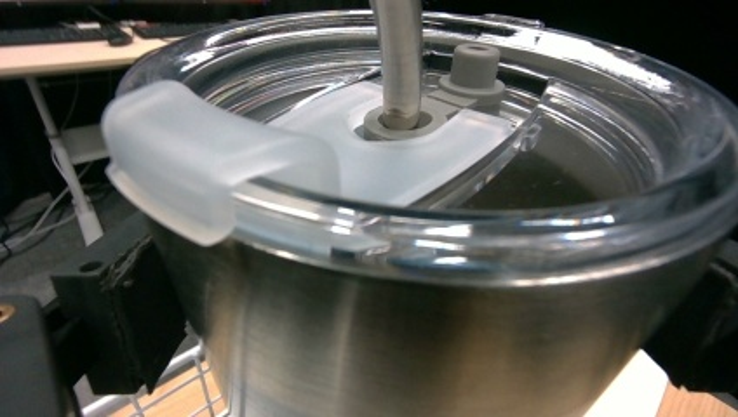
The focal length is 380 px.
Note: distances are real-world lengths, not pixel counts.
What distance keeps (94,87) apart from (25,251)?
749 millimetres

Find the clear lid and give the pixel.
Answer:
(610,209)

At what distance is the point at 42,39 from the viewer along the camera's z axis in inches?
51.53

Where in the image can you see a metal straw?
(399, 59)

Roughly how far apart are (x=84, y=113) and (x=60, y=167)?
0.300m

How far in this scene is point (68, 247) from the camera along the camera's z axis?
152.1cm

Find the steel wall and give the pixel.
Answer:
(418, 346)

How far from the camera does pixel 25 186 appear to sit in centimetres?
165.6

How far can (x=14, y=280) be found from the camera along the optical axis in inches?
53.81

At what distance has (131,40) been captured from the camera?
137.2 centimetres

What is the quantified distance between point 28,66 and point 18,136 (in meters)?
0.670

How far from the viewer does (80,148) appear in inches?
61.61

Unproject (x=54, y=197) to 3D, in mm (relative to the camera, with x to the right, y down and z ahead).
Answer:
(-1451, -54, 1729)

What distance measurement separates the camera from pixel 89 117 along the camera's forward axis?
1710 millimetres

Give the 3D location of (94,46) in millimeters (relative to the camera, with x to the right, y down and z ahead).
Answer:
(-967, -575, 1319)

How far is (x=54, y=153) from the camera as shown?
1488mm
